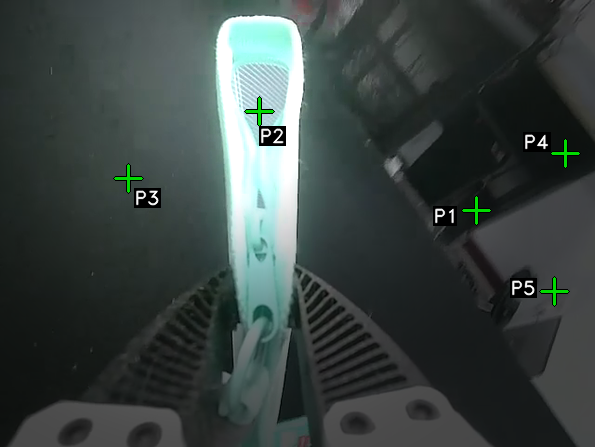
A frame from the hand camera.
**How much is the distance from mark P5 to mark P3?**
Straight line: 1621 mm.

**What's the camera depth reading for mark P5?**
1522 mm or so.

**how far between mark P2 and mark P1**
~1819 mm

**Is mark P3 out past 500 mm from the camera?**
no

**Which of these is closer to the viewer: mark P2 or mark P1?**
That would be mark P2.

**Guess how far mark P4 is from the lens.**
About 1454 mm from the camera.

